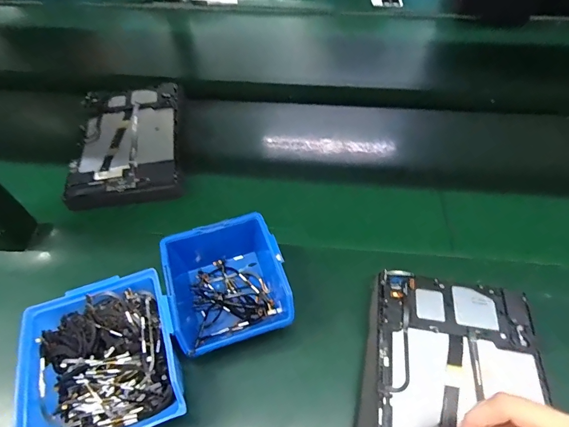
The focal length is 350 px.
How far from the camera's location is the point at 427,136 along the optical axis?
22.69 inches

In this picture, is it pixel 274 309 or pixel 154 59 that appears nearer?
pixel 274 309

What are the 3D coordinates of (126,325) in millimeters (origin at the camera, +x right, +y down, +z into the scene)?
(-153, 109, 343)

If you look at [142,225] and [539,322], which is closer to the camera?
[539,322]

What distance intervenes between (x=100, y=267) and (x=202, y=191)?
0.534 ft

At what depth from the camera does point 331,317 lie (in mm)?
414

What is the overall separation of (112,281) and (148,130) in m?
0.287

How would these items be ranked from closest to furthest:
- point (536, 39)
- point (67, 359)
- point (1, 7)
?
1. point (67, 359)
2. point (536, 39)
3. point (1, 7)

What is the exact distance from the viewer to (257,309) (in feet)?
1.283

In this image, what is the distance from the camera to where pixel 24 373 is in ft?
1.013

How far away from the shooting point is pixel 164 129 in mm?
562

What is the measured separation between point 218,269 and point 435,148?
0.396 m

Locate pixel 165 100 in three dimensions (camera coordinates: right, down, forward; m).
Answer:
(-0.208, -0.198, 0.621)

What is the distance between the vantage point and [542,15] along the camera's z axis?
0.791 metres

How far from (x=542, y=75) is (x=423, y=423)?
28.74 inches

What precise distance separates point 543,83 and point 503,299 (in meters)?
0.591

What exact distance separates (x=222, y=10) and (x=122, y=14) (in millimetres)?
251

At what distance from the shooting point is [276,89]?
66.1 centimetres

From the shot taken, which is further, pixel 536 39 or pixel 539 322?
pixel 536 39

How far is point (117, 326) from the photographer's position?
13.41 inches

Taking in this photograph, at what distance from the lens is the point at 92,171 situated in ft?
1.694

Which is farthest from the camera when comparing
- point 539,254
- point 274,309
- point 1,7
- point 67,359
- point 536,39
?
point 1,7

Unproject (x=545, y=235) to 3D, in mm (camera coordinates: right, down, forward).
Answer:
(337, 28, 457)
